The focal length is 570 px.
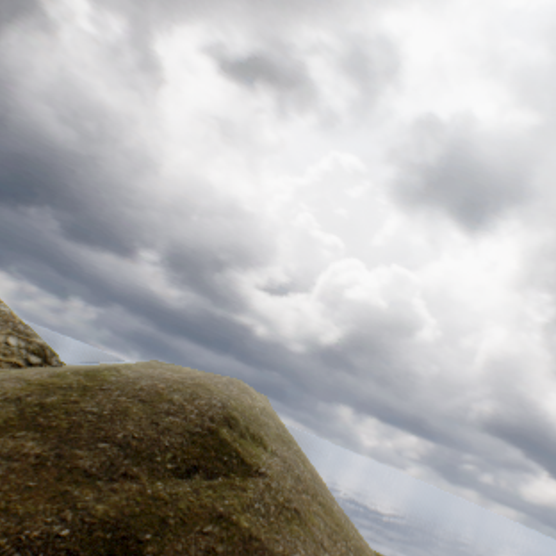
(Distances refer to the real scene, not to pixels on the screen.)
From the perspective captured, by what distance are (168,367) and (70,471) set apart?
4.05 meters

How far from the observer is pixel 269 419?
35.8 feet

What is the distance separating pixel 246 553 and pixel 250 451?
6.65 feet

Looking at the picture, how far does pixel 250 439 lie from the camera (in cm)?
946

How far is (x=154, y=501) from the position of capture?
7.50 m

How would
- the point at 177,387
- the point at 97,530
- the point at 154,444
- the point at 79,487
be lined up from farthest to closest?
the point at 177,387, the point at 154,444, the point at 79,487, the point at 97,530

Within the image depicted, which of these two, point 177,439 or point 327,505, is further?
point 327,505

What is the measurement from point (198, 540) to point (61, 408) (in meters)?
3.21

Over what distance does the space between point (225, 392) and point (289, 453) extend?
1.60 metres

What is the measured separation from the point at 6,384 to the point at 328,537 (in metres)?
5.66

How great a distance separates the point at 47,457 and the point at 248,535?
285 cm

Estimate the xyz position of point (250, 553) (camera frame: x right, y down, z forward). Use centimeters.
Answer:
(-30, 342, 721)

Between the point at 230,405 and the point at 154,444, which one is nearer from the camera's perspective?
the point at 154,444

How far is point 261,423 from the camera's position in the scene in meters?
10.4

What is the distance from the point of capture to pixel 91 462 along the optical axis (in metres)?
7.88

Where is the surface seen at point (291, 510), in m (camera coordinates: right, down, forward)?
(0.24, 3.37, 8.36)

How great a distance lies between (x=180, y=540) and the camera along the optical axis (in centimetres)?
703

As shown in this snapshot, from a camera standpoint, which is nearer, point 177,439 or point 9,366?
point 177,439

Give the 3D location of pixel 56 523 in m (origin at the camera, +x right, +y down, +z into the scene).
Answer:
(-2.48, 2.80, 6.85)

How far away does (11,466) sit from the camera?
302 inches

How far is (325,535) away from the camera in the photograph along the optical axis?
27.6 ft

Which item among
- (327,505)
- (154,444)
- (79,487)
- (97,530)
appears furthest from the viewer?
(327,505)

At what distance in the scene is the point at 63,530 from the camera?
6773 mm
